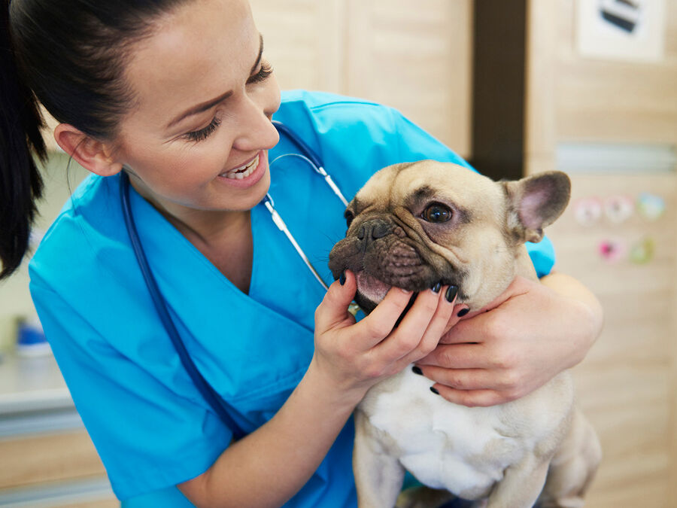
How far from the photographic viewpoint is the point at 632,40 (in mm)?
2582

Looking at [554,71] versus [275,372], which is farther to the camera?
[554,71]

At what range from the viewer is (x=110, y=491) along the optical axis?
1.98 meters

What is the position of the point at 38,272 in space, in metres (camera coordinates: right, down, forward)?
(-0.47, 0.03, 1.01)

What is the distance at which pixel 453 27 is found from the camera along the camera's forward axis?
274 centimetres

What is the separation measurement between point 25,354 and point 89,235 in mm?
1611

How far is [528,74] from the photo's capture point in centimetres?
246

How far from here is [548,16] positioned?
2.42 metres

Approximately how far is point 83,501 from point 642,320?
226 cm

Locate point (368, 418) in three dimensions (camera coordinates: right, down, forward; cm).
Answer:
(5, 26, 102)

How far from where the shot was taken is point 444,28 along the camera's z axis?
2715mm

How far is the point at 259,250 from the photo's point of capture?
109 cm

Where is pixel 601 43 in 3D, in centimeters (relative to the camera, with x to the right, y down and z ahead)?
(103, -82, 253)

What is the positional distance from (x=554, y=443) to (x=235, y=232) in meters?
0.63

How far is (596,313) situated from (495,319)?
0.22 m

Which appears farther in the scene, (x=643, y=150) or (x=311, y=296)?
(x=643, y=150)

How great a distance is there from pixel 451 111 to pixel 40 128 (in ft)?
6.67

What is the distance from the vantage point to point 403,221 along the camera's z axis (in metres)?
0.95

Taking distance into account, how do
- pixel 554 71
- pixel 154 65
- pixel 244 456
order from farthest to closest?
1. pixel 554 71
2. pixel 244 456
3. pixel 154 65

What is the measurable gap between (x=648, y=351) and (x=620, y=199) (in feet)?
2.21

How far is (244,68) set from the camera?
33.5 inches

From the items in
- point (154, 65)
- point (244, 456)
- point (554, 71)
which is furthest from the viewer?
point (554, 71)

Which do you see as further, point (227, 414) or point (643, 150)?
point (643, 150)
